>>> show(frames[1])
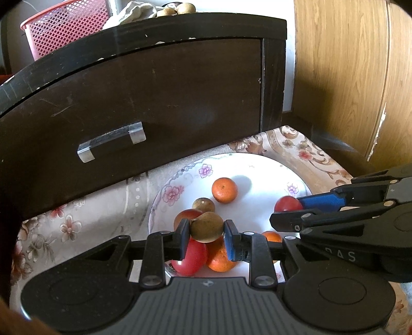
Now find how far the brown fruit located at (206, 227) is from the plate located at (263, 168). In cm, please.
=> 13.5
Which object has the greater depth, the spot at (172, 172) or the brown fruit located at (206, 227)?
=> spot at (172, 172)
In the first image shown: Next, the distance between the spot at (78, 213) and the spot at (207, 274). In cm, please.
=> 20.9
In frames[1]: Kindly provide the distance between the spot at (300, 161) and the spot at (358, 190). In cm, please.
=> 16.5
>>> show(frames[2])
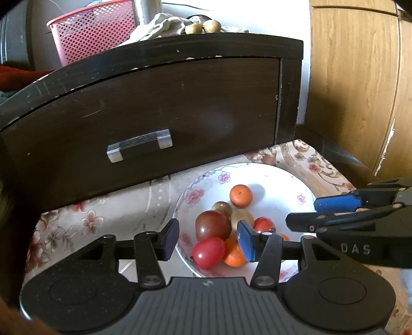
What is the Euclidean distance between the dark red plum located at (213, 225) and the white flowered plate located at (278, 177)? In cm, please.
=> 12.6
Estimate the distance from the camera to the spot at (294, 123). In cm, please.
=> 32.0
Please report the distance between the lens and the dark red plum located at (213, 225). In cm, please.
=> 20.0
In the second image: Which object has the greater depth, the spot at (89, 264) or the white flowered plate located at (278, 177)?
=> white flowered plate located at (278, 177)
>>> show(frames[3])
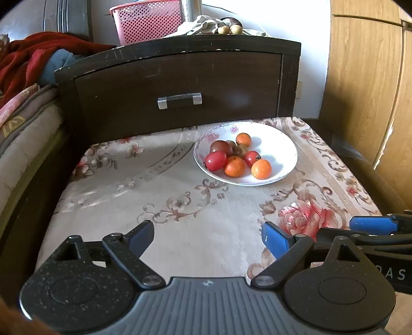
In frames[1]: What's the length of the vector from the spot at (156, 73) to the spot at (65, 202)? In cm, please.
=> 23.6
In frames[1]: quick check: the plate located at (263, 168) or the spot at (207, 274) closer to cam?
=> spot at (207, 274)
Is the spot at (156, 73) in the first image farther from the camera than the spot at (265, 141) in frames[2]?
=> nope
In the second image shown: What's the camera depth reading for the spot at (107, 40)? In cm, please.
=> 28.9
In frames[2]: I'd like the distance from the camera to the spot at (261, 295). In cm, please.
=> 5.1
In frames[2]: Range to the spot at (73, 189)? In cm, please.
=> 25.8
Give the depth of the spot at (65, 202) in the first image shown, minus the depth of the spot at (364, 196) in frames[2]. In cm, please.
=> 10.8
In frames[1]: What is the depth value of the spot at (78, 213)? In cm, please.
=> 23.6
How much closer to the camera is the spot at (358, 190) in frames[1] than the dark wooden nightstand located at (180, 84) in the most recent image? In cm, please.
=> 23.6
